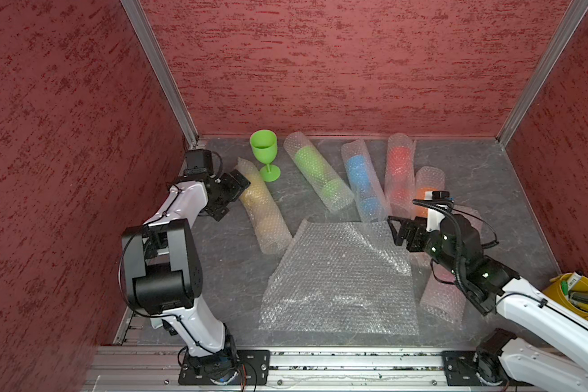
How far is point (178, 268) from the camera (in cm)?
48.4
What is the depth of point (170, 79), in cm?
105.9
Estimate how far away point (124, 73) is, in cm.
86.0
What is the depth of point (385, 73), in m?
1.04
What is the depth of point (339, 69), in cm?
102.1
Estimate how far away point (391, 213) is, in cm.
96.8
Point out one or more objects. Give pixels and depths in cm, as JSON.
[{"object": "clear bubble wrap sheet", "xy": [328, 269], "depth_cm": 90.6}, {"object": "bright green wine glass", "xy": [265, 143], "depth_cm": 106.7}, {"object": "yellow glass in bubble wrap", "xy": [272, 228], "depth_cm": 89.6}, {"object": "green glass in bubble wrap", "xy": [332, 193], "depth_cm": 98.4}, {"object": "blue glass in bubble wrap", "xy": [369, 196], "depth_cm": 97.6}, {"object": "red glass in bubble wrap", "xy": [399, 171], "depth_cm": 103.9}]
